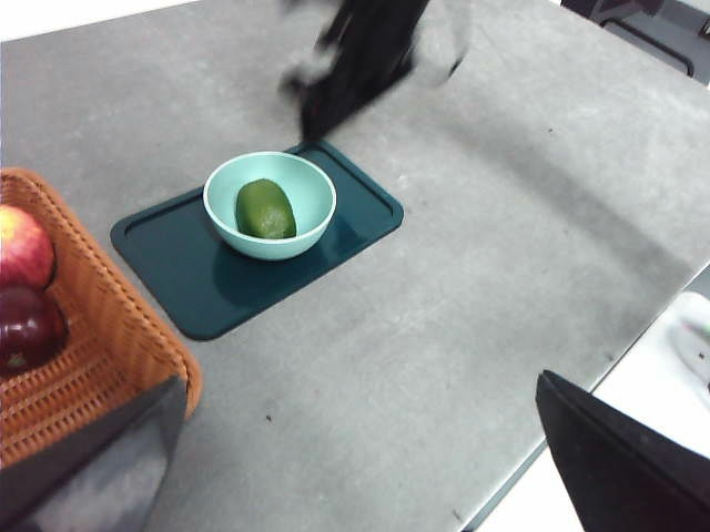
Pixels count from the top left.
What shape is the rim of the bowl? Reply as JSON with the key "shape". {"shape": "round"}
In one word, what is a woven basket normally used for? Storage
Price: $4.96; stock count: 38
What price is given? The price is $4.96.
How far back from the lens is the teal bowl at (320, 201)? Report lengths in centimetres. 50.0
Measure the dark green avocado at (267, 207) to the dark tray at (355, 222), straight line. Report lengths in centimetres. 10.8
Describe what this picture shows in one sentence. A robot gripper's view of a grey tabletop with a light teal bowl holding a green fruit on a dark tray, next to an orange-brown woven basket containing red fruit.
